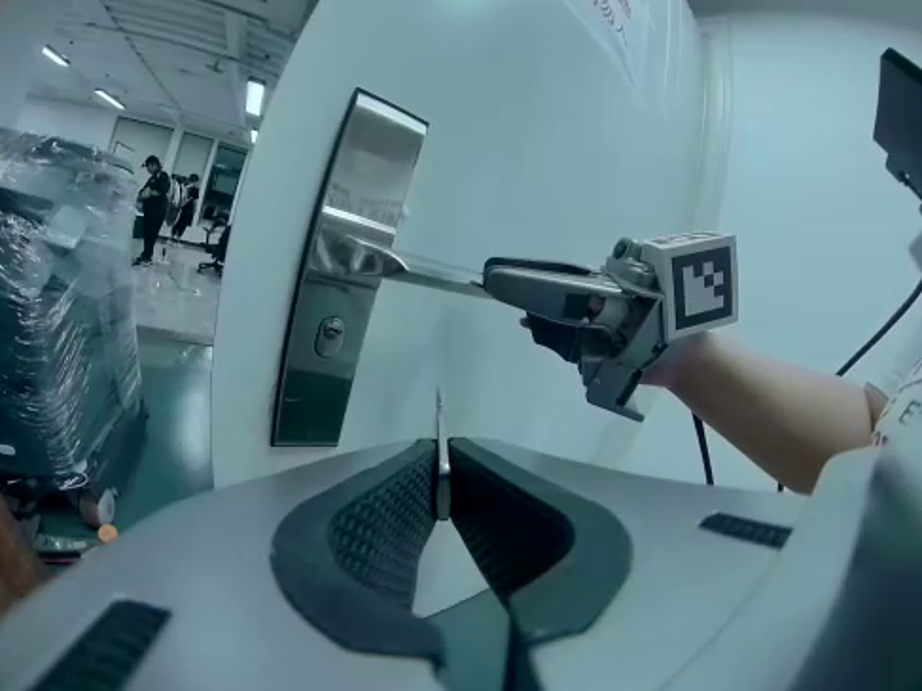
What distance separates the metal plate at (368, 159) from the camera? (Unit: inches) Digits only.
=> 8.3
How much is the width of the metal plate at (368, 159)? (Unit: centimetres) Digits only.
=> 6.8
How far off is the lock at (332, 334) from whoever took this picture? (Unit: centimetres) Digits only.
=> 23.8
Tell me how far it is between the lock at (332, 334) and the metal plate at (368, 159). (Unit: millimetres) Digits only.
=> 149
